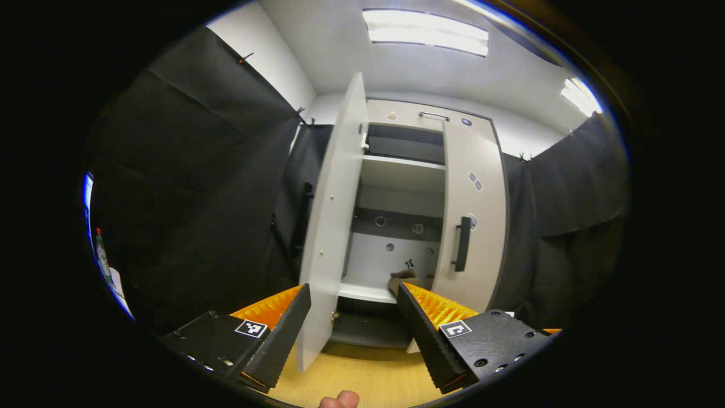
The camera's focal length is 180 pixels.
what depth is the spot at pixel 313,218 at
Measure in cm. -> 21.9
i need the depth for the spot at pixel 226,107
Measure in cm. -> 49.6
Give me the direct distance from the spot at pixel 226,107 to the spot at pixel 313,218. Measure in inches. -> 30.3
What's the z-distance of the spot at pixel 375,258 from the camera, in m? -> 0.724
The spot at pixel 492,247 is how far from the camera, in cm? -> 39.2
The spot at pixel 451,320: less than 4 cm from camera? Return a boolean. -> False
